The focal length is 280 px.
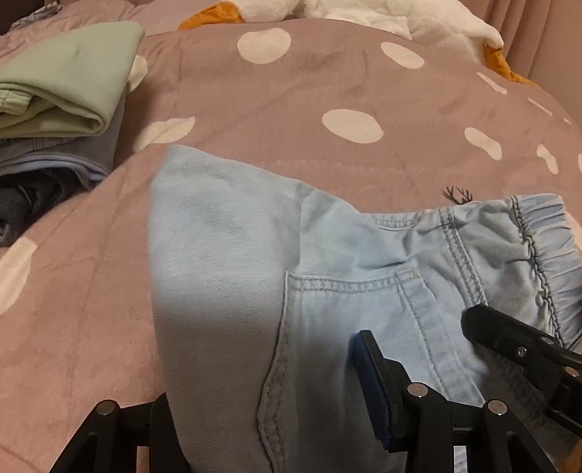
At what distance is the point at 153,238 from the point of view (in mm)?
91

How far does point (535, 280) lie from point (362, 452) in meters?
0.126

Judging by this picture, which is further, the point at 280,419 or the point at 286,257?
the point at 286,257

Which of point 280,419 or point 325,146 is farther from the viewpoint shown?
point 325,146

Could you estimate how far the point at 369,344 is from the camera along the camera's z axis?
9.9 centimetres

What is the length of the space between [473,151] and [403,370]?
11.97 inches

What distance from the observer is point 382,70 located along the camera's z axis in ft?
1.001

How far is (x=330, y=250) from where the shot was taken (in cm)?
12.5

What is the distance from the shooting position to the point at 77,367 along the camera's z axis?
4.04 inches

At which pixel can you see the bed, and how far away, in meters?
(306,106), 0.277 meters

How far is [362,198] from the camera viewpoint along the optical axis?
198 mm

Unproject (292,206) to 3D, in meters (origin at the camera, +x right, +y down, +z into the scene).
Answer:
(0.000, -0.013, 0.121)

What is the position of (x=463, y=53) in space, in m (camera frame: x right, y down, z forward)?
(0.368, -0.423, 0.427)

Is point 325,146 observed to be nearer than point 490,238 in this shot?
No

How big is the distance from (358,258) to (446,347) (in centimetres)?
6.4

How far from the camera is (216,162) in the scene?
10.8 cm

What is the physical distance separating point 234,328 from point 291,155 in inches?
6.74

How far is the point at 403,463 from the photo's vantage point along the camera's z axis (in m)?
0.079

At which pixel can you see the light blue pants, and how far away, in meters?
(225,246), 0.093 meters
